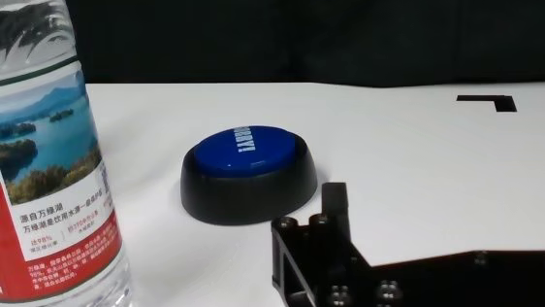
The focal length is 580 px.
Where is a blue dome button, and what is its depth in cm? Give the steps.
Pixel: (250, 151)
Edges: (194, 152), (295, 152)
Span in the image = 295 − 194 = 101 px
Real span ≈ 6.4 cm
Depth = focal length × real span / span in the image = 580 × 6.4 / 101 = 36.8 cm
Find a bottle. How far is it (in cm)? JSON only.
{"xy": [65, 284], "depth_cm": 23.8}
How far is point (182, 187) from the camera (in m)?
0.37
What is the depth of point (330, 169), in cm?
40.9
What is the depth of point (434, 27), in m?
0.54
